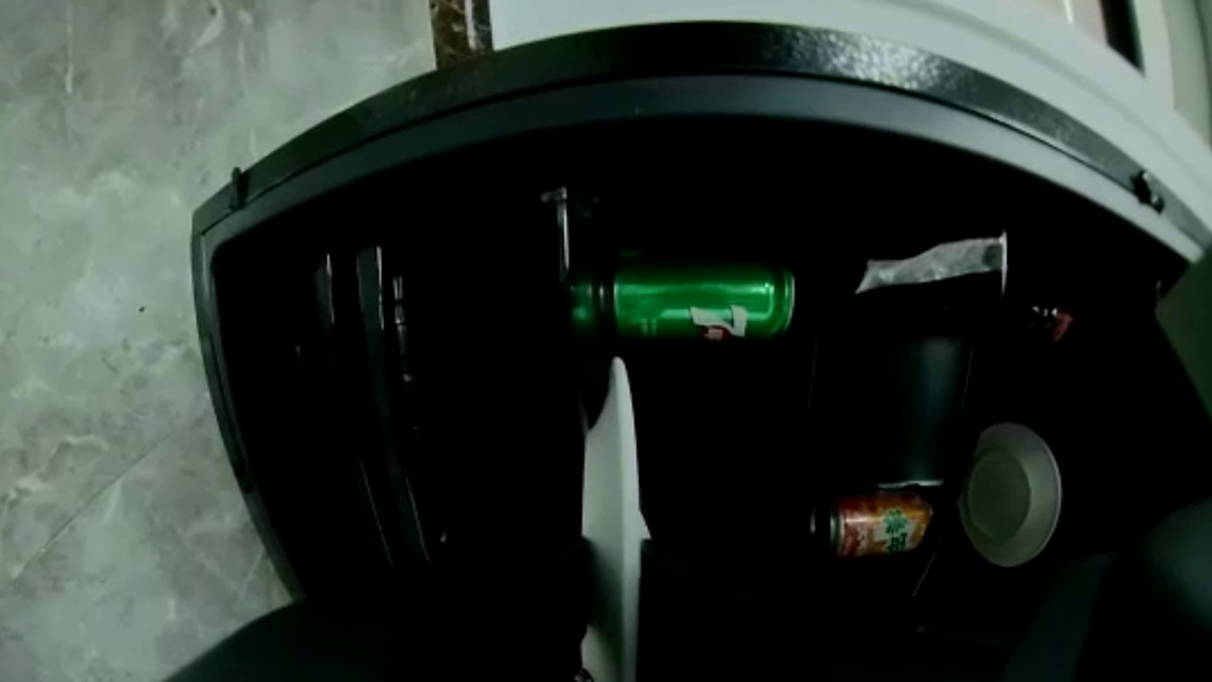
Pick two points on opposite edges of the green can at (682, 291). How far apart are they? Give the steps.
True size ≈ 4.3 cm
Edge pixels: (682, 267), (682, 337)
Size in pixels = 337 - 267 = 70 px
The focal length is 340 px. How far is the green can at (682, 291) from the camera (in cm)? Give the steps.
Depth = focal length × true size / size in pixels = 340 × 4.3 / 70 = 20.9 cm
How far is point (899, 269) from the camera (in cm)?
11.7
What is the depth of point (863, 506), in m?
0.251
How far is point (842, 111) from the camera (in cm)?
6.5
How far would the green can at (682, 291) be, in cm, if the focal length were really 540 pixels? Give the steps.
Depth = focal length × true size / size in pixels = 540 × 4.3 / 70 = 33.2 cm
